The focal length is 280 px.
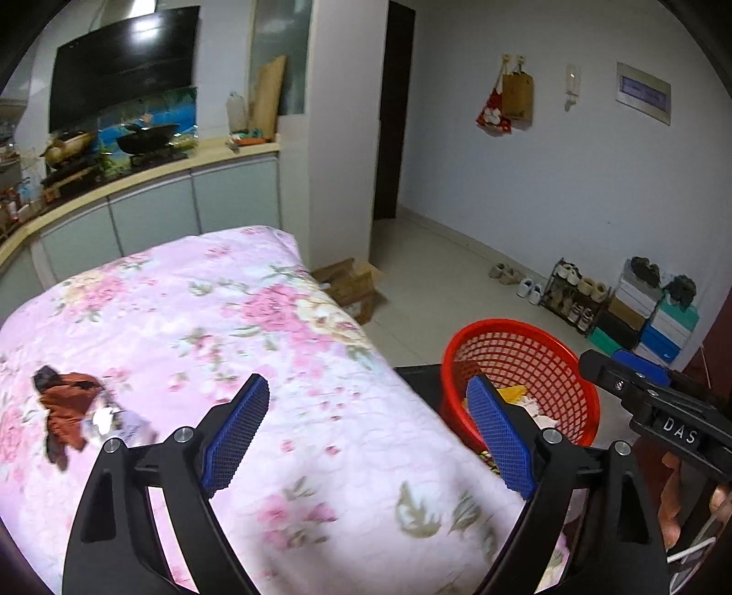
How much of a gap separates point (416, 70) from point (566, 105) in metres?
1.247

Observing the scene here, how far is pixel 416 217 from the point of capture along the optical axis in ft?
7.860

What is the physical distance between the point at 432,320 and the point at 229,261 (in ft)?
3.722

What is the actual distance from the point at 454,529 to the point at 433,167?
2.341 m

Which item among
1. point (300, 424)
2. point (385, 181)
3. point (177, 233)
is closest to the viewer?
point (300, 424)

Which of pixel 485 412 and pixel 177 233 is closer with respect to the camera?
pixel 485 412

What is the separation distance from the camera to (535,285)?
156.9 cm

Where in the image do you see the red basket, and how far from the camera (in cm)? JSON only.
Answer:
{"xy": [545, 366], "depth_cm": 32.4}

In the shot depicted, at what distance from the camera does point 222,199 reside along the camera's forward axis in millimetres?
993

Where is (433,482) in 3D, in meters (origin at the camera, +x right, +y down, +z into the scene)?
(0.047, 0.123, 0.162)

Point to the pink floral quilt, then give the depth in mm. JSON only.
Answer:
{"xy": [256, 330], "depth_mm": 265}

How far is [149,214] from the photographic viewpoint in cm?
80.7

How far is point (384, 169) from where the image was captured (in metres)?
2.181

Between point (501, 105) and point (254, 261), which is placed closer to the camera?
point (254, 261)

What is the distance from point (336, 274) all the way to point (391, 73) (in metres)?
1.768

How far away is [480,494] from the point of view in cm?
15.5

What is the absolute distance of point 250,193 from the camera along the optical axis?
106.3 cm

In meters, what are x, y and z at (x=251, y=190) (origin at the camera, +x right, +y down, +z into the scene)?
(-0.483, -0.480, 1.057)

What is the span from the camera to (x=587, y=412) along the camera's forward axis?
23.3cm
